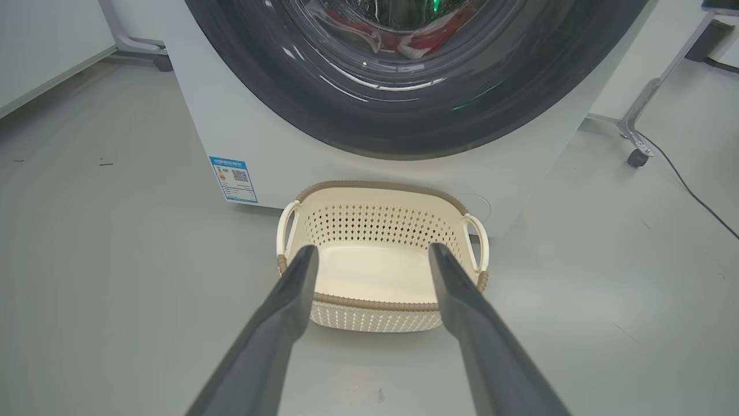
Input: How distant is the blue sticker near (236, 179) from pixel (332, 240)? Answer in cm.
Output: 20.5
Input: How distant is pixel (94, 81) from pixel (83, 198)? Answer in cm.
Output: 43.6
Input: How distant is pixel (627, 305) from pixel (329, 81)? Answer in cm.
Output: 65.7
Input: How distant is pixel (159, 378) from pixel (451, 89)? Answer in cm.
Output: 50.0
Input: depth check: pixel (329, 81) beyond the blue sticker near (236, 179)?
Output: Nope
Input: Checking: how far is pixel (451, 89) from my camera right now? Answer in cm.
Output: 32.9
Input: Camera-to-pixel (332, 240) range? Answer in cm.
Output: 50.6
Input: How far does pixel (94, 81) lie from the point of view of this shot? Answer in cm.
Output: 68.4
